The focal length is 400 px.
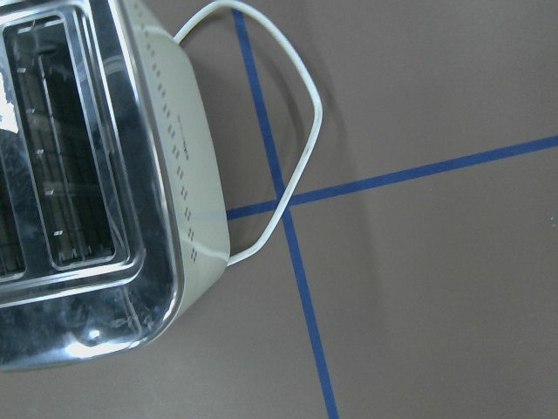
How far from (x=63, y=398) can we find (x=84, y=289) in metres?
0.27

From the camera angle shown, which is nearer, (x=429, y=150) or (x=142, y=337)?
(x=142, y=337)

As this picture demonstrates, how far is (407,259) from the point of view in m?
0.39

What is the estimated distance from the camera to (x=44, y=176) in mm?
239

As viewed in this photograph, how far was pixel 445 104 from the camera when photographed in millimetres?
385

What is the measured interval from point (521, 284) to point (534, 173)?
106mm

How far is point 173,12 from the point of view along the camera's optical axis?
399mm

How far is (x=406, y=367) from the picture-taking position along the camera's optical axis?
396mm

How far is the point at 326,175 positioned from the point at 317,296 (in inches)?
4.71

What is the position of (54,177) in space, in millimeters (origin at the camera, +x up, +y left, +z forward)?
(21, 137, 247)

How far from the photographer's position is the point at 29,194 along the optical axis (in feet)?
0.75

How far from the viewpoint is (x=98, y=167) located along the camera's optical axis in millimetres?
222

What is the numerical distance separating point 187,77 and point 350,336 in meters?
0.28

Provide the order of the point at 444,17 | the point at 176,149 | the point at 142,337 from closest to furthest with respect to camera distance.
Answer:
the point at 142,337, the point at 176,149, the point at 444,17

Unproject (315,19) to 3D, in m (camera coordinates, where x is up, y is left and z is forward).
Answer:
(0.185, -0.035, 0.391)

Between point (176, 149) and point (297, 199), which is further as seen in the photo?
point (297, 199)

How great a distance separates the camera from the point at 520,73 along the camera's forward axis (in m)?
0.38

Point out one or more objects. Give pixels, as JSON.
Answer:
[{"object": "toaster", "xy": [79, 175]}]
